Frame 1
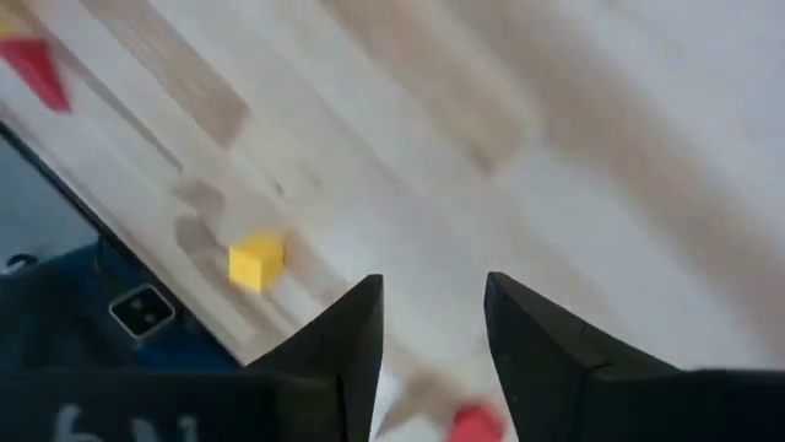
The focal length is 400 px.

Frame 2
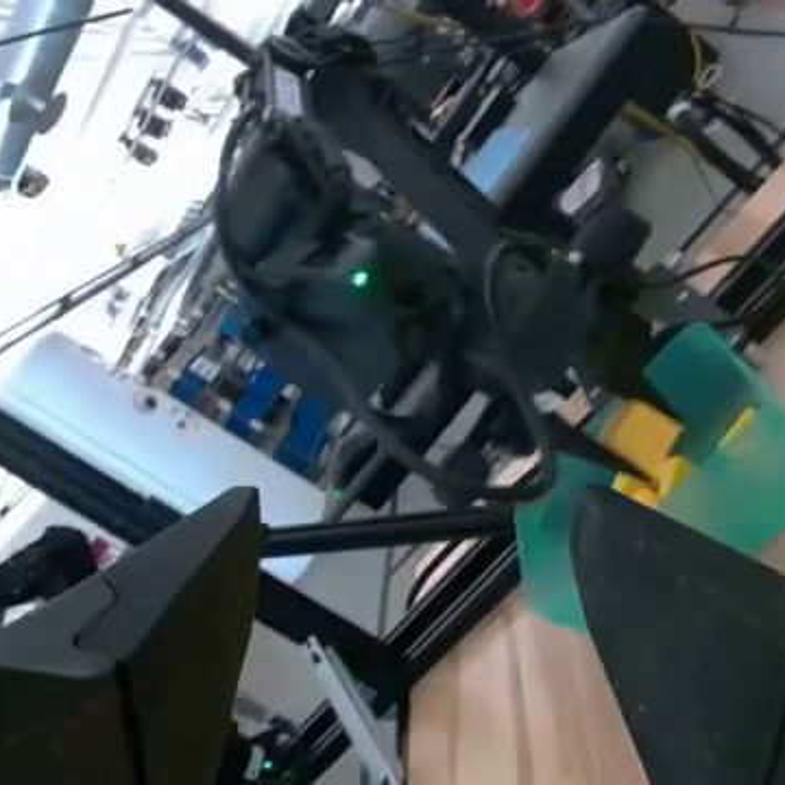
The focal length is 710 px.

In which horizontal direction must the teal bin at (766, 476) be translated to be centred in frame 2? Left
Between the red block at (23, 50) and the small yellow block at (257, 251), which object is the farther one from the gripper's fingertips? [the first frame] The red block
